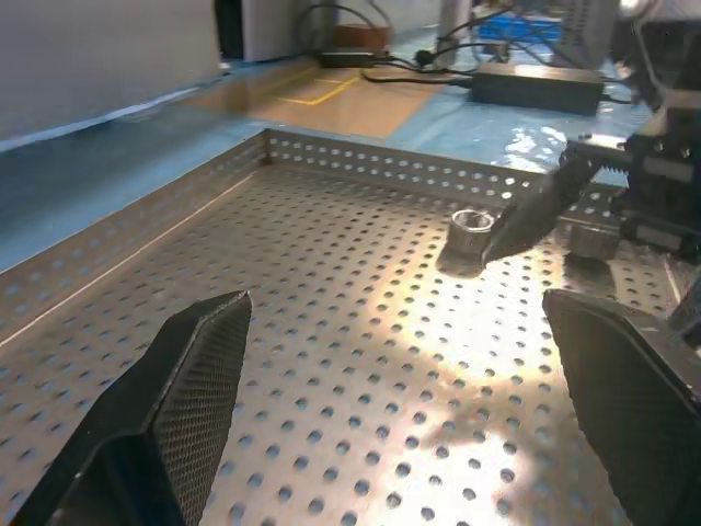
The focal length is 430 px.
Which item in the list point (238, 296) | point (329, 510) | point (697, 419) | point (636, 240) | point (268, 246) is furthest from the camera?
point (268, 246)

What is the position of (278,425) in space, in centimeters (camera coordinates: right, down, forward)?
(-3.5, 7.7, 20.8)

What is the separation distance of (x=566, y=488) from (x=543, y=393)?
0.173ft

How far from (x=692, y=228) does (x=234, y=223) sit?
308mm

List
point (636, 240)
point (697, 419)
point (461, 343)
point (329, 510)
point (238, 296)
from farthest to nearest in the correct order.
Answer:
point (461, 343)
point (636, 240)
point (329, 510)
point (238, 296)
point (697, 419)

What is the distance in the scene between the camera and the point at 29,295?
25.7cm

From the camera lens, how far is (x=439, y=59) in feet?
2.835

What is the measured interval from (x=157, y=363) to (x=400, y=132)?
0.542 m

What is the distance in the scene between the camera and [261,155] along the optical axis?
457 millimetres

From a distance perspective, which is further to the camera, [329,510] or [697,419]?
[329,510]

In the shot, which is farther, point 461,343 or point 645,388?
point 461,343

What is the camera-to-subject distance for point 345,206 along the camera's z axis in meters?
0.394

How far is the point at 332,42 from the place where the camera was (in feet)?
3.189

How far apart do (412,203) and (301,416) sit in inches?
9.76

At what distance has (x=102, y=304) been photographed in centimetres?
27.8

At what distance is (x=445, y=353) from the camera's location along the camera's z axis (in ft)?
0.821

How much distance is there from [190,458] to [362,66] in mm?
926

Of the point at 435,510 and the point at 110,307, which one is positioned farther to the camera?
the point at 110,307

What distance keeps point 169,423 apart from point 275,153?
42.8 cm

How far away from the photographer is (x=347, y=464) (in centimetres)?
19.3

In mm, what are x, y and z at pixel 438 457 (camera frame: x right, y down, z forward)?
(40, 88, 196)

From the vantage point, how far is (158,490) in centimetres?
6.1

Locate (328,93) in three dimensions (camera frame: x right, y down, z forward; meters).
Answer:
(-0.039, -0.290, 0.712)
